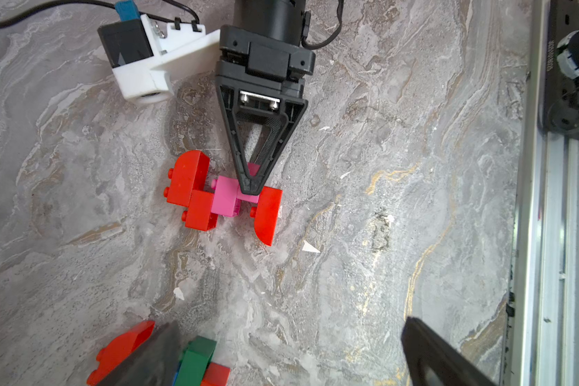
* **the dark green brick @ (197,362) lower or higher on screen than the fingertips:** Lower
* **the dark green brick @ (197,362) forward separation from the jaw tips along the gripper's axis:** 4.5 centimetres
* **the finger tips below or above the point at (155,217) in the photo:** Below
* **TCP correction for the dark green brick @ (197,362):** Left: 7.4 centimetres, down: 10.1 centimetres
